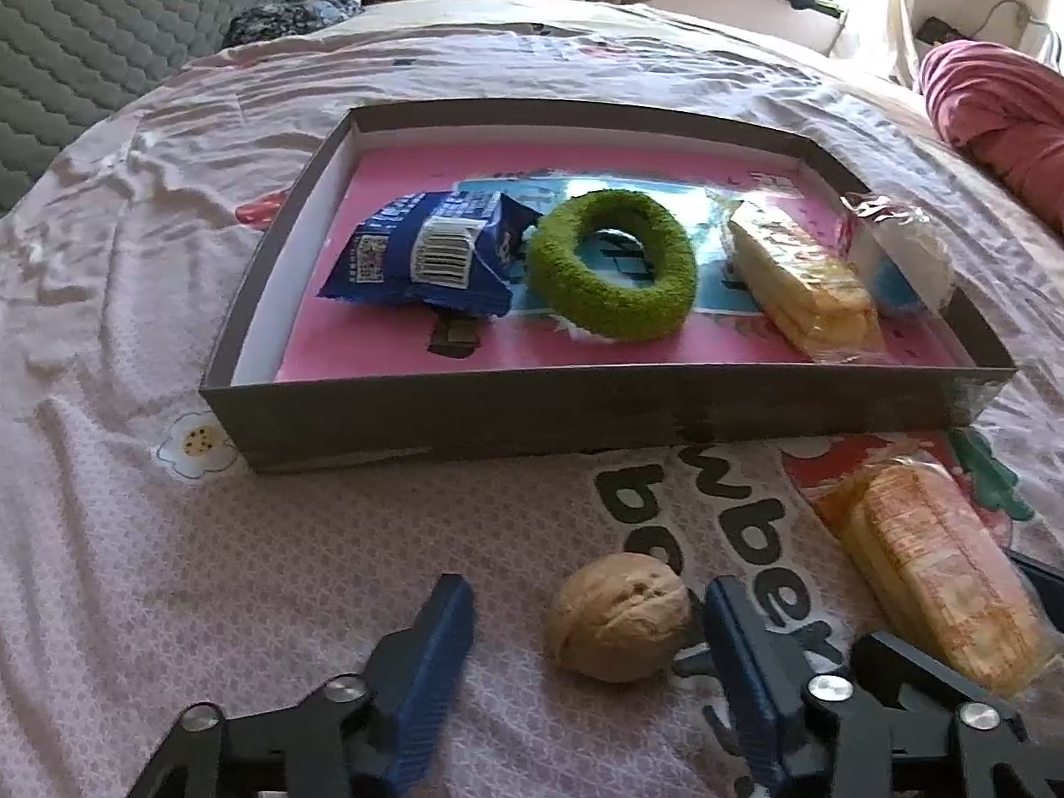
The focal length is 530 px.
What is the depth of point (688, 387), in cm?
14.4
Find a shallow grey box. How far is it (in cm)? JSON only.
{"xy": [602, 402], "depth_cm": 14.3}
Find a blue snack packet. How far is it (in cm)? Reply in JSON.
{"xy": [431, 251], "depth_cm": 16.4}
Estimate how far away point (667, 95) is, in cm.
35.9
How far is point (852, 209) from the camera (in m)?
0.203
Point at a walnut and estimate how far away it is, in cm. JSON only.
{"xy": [616, 615], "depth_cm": 11.0}
